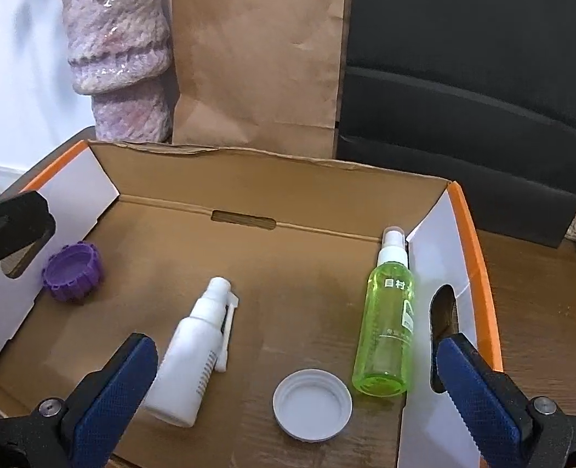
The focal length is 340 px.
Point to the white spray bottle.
(194, 358)

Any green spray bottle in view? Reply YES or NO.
YES

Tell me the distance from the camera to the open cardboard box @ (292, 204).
Around 27.0cm

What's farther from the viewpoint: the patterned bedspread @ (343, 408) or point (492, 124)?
I'd need a view that shows the patterned bedspread, and this one doesn't.

